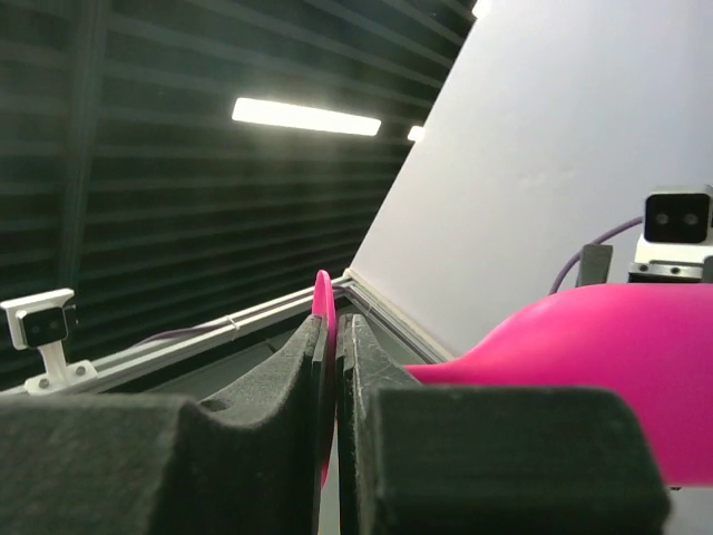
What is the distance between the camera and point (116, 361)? 0.58 m
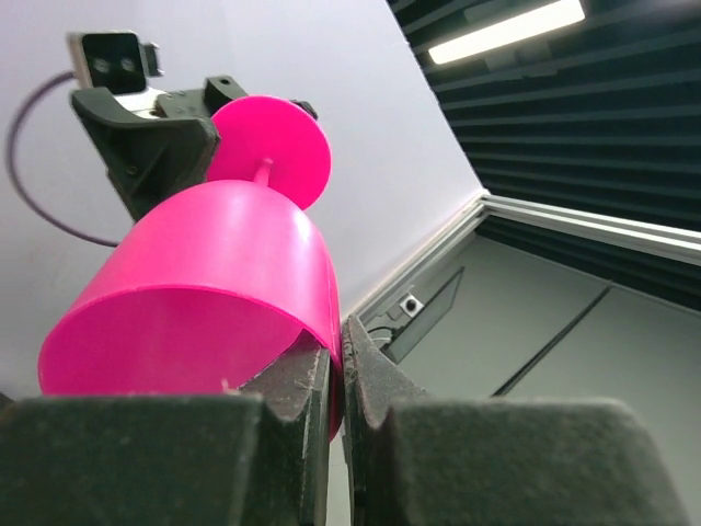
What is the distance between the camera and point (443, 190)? 0.92 m
